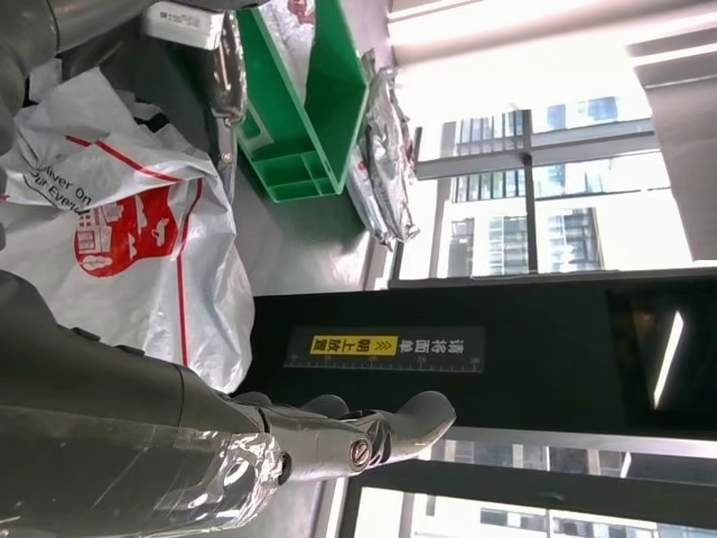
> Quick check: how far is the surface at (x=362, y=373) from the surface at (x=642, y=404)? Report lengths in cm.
23.0cm
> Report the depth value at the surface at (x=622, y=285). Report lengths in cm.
43.7cm
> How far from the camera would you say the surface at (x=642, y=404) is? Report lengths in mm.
373mm
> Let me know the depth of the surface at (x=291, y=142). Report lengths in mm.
663mm
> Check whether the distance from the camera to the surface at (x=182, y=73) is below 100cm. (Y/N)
Y
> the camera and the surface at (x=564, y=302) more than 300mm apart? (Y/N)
Y
